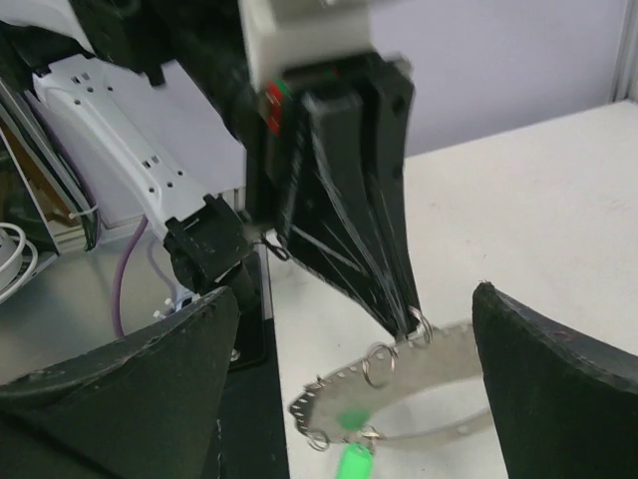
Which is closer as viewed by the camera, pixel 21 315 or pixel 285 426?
pixel 285 426

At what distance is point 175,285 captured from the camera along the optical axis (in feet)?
2.038

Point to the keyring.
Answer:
(427, 325)

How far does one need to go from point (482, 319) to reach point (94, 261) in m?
0.715

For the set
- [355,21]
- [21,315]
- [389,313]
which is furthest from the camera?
[21,315]

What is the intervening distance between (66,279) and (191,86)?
0.355 m

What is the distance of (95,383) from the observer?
7.2 cm

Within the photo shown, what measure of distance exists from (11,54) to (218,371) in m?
0.437

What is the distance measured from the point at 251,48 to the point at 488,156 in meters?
0.621

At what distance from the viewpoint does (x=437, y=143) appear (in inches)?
31.63

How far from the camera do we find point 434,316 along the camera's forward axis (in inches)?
18.31

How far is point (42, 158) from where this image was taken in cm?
69.6

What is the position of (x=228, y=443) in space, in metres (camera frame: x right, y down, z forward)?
(-0.084, 0.192, 0.410)

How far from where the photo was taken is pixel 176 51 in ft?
0.844

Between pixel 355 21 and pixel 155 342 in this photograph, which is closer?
pixel 155 342

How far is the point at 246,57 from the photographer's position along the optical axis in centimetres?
21.1

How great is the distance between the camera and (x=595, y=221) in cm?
52.0

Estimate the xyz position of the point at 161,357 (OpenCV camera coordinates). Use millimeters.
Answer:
(-33, 25, 94)
